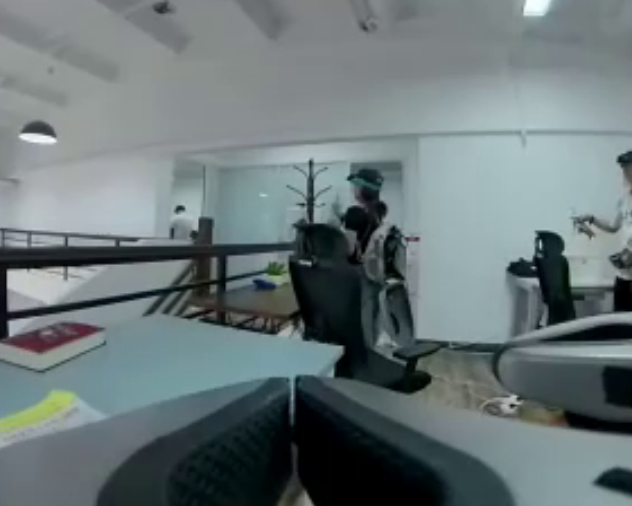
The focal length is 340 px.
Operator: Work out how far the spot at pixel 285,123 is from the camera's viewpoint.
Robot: 391.6 cm
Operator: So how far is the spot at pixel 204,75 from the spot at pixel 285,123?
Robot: 151.2 cm
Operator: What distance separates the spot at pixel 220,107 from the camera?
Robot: 416.2 cm
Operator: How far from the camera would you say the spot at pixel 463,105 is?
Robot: 330.8 cm
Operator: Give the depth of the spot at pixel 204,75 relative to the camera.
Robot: 420.4 cm
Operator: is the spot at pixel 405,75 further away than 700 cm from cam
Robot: No
